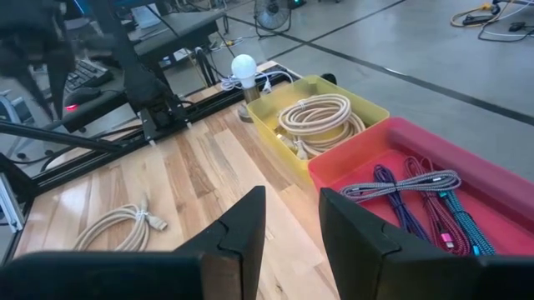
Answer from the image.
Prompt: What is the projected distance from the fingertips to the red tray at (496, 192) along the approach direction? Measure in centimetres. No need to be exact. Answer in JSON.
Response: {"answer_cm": 21}

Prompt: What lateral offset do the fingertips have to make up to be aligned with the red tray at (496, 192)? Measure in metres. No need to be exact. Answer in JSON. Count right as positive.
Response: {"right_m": 0.28}

